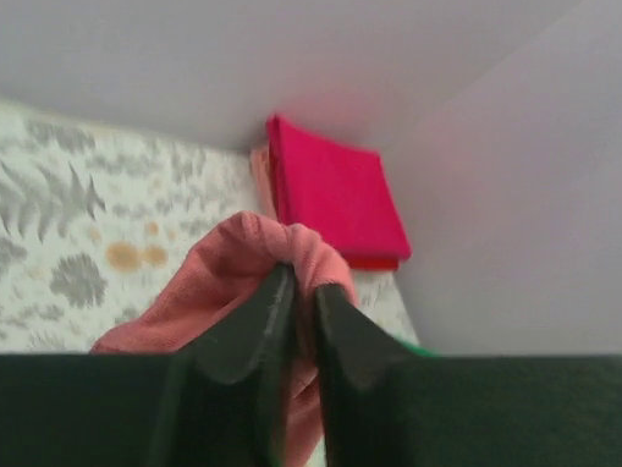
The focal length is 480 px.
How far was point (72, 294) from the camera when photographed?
50.0 centimetres

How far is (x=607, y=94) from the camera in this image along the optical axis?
0.687 meters

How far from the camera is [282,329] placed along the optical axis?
10.2 cm

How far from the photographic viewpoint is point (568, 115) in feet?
2.373

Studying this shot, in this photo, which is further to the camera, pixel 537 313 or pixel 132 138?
pixel 537 313

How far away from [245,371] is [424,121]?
2.905ft

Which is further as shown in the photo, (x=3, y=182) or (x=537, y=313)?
(x=537, y=313)

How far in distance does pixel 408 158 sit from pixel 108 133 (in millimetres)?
542

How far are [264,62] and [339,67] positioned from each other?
0.118 meters

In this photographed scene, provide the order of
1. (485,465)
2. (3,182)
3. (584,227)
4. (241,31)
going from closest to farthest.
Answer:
1. (485,465)
2. (3,182)
3. (241,31)
4. (584,227)

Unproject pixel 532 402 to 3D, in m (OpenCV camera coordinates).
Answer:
(0.015, 0.011, 0.032)

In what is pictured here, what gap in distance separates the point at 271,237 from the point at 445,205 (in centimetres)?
76.6

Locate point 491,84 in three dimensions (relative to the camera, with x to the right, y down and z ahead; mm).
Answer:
(308, -253, 805)

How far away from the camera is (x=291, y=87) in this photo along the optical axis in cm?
69.6

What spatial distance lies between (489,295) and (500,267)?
0.051m

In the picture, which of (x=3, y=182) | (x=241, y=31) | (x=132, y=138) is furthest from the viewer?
(x=132, y=138)

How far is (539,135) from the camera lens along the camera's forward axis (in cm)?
75.3

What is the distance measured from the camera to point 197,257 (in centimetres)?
15.0

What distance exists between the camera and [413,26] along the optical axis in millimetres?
658

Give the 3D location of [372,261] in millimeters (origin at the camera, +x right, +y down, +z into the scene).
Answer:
(100, 44, 788)

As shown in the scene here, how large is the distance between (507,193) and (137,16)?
608 mm

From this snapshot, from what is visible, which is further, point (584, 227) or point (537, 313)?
point (537, 313)

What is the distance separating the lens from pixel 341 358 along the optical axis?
7.7cm
